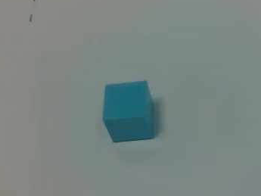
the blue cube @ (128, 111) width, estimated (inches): 2.0
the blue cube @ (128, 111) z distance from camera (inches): 15.9
